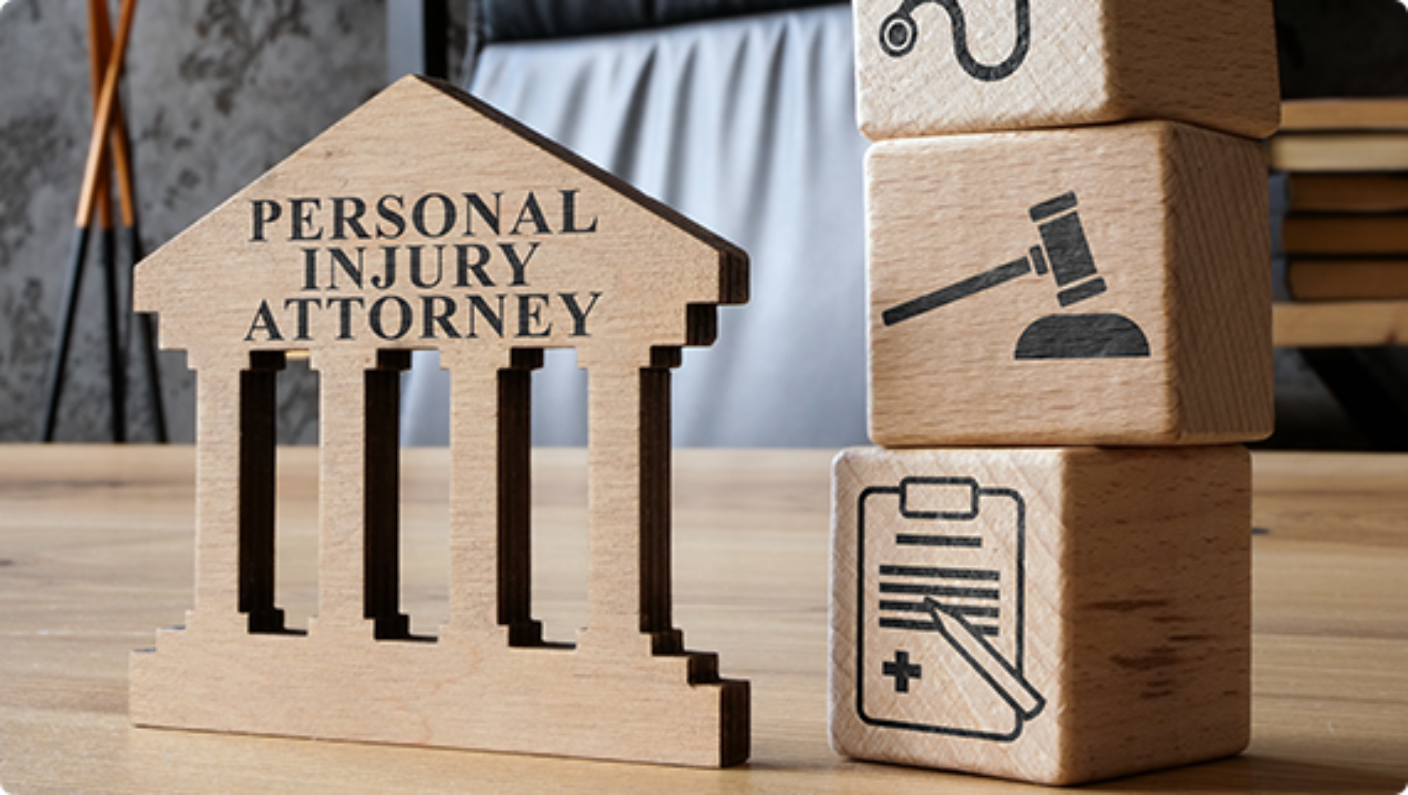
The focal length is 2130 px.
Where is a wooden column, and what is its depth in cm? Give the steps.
Location: (490, 492)
Edges: (487, 351), (492, 633)
Size in pixels = √((492 − 487)² + (633 − 351)²) = 282 px
Physical size ≈ 4.3 cm
Depth = focal length × physical size / size in pixels = 2130 × 4.3 / 282 = 32.5 cm
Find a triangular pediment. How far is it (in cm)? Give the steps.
Location: (438, 245)
Edges: (142, 265), (739, 250)
Size in pixels = √((739 − 142)² + (265 − 250)²) = 597 px
Physical size ≈ 9.2 cm
Depth = focal length × physical size / size in pixels = 2130 × 9.2 / 597 = 32.8 cm
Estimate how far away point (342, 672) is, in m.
0.327
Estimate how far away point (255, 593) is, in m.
0.340
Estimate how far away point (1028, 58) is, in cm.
31.4
